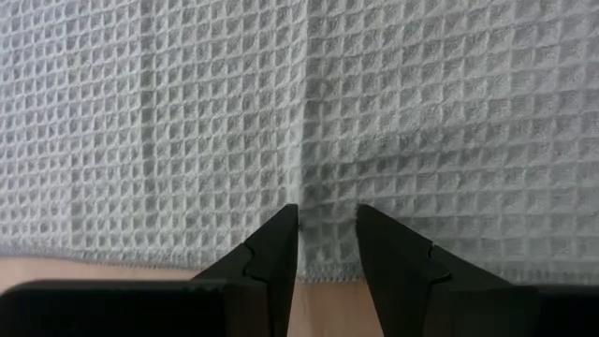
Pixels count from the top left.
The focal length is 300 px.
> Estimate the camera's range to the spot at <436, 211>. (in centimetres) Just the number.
10.4
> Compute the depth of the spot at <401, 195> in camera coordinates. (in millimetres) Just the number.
107
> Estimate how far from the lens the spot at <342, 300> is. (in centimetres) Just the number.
11.2
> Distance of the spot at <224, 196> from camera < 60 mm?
No.
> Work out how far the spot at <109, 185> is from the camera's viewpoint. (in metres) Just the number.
0.135
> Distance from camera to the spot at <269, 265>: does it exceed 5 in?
No.
